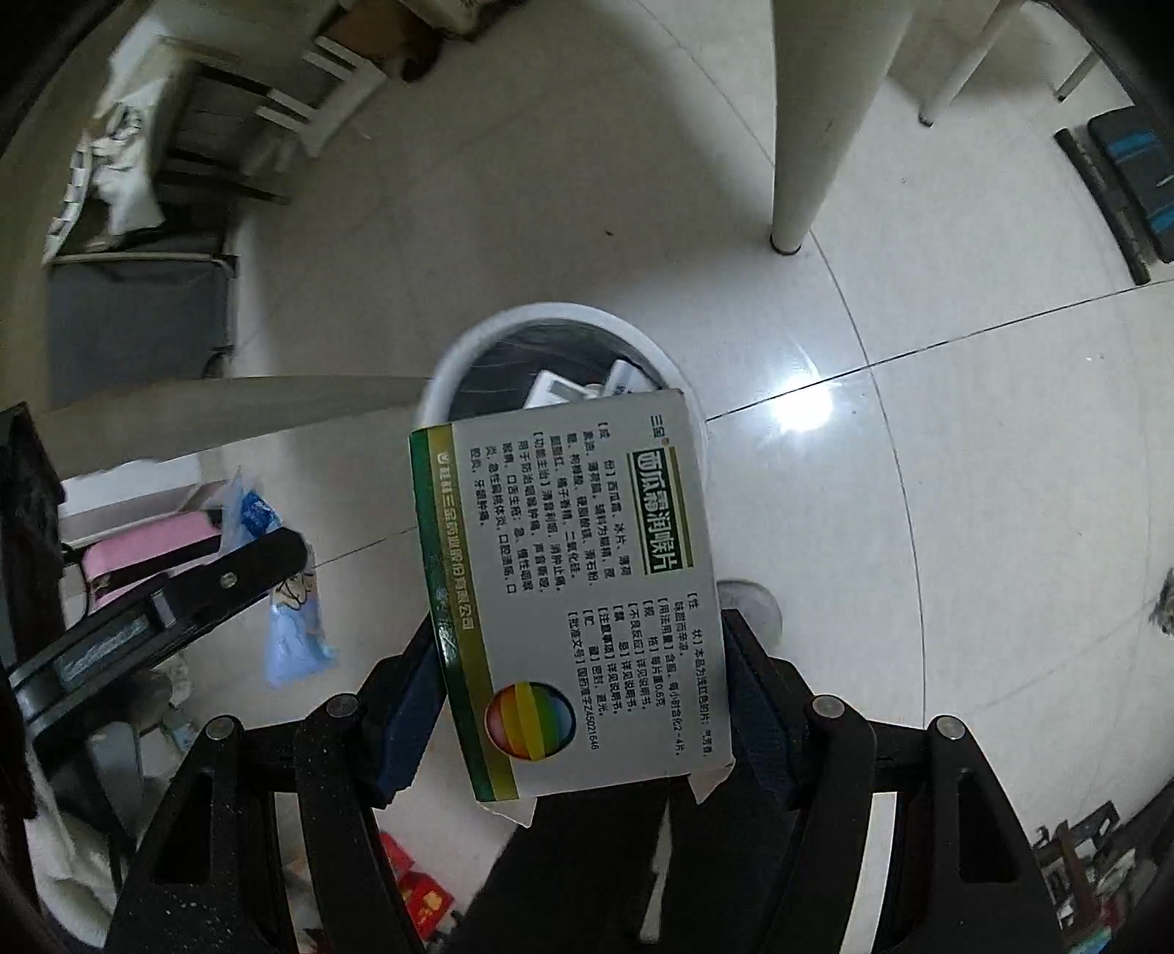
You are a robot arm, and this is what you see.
[request] How wide is the cardboard box near (564, 538) from the gripper's point of view? I need it in centimetres.
[reply] Something like 6.1cm.
